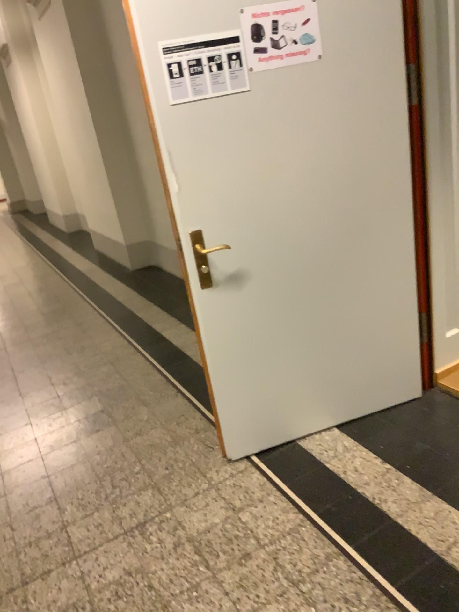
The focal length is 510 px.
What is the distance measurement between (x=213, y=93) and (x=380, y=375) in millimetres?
1483

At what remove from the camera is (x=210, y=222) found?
1.99 metres

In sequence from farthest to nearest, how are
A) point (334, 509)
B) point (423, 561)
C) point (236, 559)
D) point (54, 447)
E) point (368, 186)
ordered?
1. point (54, 447)
2. point (368, 186)
3. point (334, 509)
4. point (236, 559)
5. point (423, 561)

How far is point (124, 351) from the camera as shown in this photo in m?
3.72

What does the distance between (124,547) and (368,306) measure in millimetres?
1426

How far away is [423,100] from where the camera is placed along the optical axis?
219 centimetres

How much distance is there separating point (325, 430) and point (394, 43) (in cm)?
168

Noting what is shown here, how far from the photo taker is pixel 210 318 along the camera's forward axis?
6.88ft

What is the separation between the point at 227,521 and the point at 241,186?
1.31 metres

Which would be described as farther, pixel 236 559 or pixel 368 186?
pixel 368 186

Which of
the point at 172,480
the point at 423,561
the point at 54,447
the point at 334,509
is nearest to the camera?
the point at 423,561

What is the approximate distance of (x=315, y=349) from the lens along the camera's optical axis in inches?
90.2

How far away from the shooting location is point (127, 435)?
106 inches

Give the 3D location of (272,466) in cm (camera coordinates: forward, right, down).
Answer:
(225, 19, 73)

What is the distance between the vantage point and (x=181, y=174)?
1.91 metres

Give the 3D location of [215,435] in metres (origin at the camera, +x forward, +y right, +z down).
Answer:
(2.45, -0.06, 0.65)

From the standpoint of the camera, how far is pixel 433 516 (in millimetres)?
1840

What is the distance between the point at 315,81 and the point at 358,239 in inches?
26.1

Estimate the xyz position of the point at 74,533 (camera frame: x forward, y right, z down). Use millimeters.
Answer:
(2086, -629, 953)

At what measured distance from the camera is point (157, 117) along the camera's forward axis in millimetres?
1815

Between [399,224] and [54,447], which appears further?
[54,447]

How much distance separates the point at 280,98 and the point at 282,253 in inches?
23.5

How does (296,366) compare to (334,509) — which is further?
(296,366)
